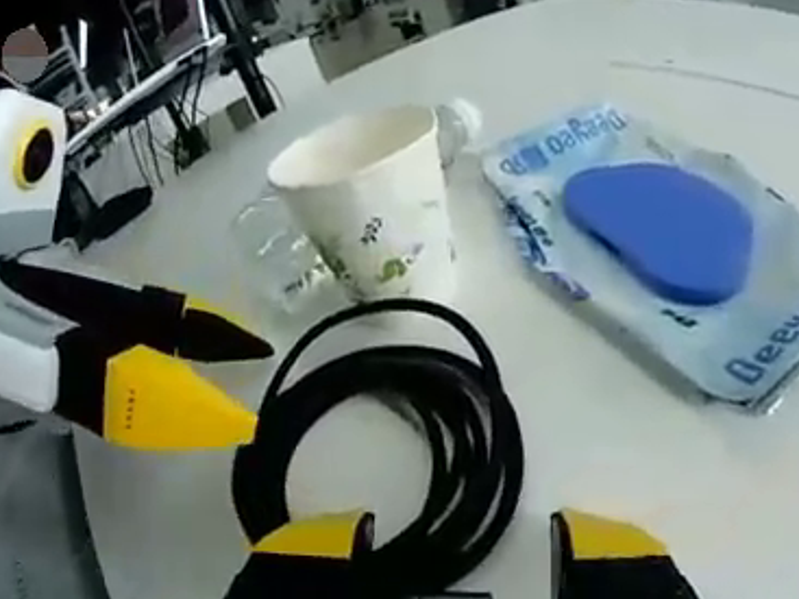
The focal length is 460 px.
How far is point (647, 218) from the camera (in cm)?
19.8
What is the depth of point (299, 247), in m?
0.28
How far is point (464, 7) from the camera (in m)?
2.98
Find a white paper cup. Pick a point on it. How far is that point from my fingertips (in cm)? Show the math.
Where the fingertips would meet: at (495, 501), depth ~ 12.8 cm
White paper cup: at (360, 181), depth ~ 14.5 cm
Ahead = object depth - fingertip depth = 14.5 - 12.8 = 1.7 cm
Right of the fingertips ~ -4.3 cm
Down from the fingertips ~ -9.9 cm
Total distance = sqrt(ahead**2 + right**2 + down**2) = sqrt(1.7**2 + (-4.3)**2 + (-9.9)**2) = 10.9 cm
